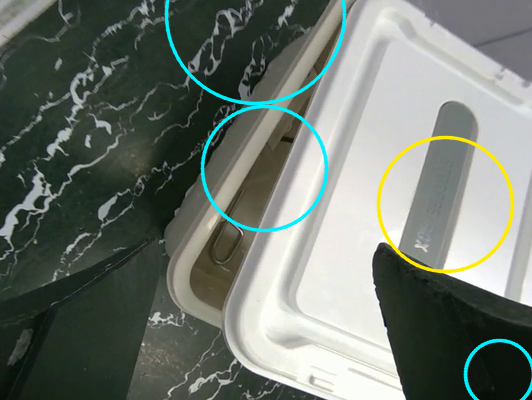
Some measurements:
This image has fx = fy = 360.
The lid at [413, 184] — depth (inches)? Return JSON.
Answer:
{"result_in": 9.9}
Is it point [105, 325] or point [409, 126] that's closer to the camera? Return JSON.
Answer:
{"result": "point [105, 325]"}
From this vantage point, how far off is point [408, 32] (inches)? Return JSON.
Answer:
{"result_in": 10.7}
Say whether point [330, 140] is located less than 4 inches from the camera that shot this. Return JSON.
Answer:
{"result": false}
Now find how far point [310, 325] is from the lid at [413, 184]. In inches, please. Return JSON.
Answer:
{"result_in": 4.8}
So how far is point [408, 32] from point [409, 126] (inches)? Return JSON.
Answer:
{"result_in": 3.0}
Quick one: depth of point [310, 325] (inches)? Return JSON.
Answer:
{"result_in": 8.4}
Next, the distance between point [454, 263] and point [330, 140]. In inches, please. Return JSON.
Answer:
{"result_in": 4.8}
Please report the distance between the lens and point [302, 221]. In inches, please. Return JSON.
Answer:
{"result_in": 8.7}
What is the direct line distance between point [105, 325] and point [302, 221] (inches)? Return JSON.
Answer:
{"result_in": 5.5}
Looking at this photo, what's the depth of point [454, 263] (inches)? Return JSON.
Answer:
{"result_in": 9.7}
